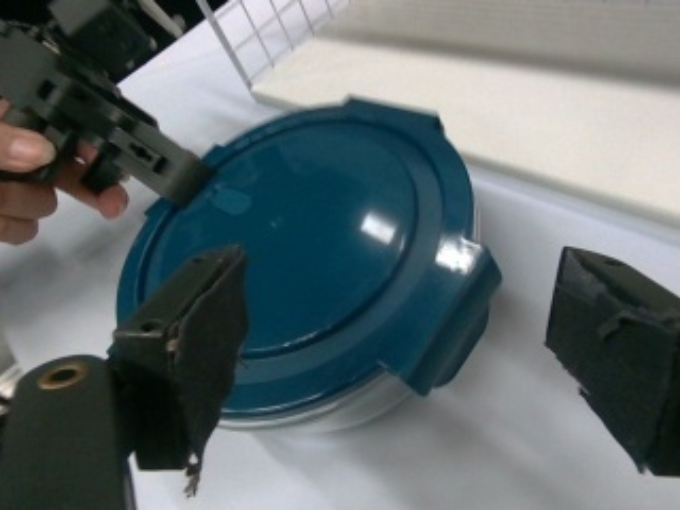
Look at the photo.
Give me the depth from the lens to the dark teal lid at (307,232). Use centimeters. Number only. 17.3
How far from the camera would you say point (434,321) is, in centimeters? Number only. 13.6
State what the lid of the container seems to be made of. Shiny, hard plastic
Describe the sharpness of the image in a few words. Slightly soft and grainy
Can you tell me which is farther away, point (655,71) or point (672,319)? point (655,71)
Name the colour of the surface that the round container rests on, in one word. White
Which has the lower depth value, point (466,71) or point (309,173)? point (309,173)
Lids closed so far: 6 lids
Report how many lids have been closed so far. So far, 6 lids have been closed.
